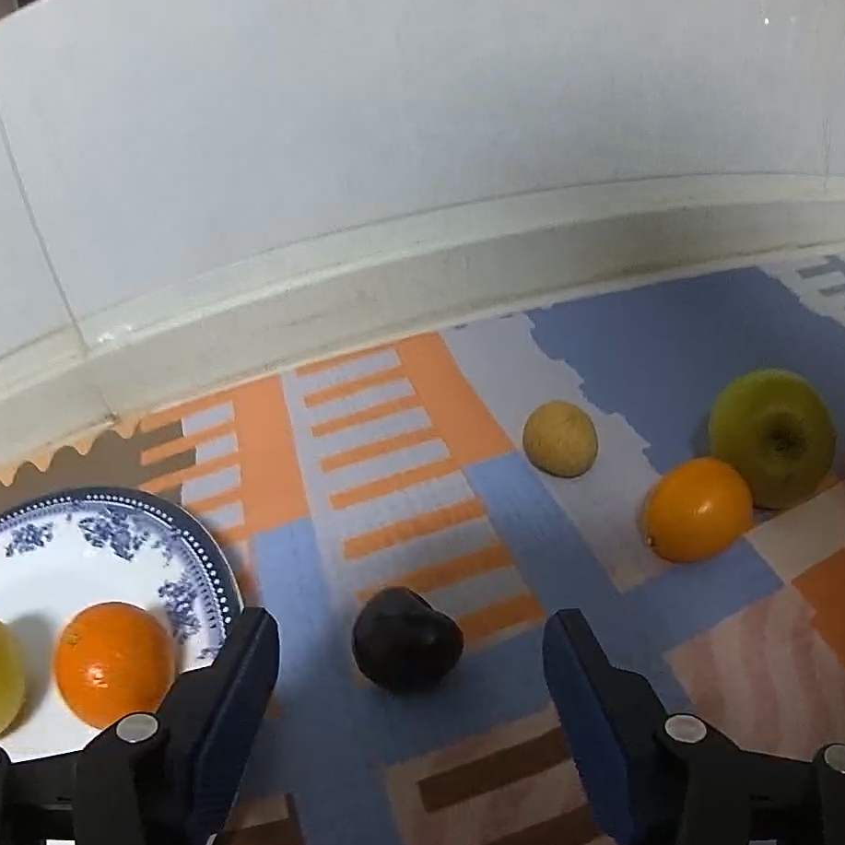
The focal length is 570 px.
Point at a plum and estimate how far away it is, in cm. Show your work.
Location: (407, 639)
Edges: (360, 612), (447, 676)
Apparent size = √((447 - 360)² + (676 - 612)²) = 108 px
True size ≈ 2.9 cm
Depth = focal length · true size / apparent size = 570 · 2.9 / 108 = 15.3 cm
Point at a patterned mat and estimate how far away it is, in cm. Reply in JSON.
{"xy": [509, 494], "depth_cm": 20.5}
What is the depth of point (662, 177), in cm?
31.6
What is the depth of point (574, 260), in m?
0.321
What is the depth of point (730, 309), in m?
0.286
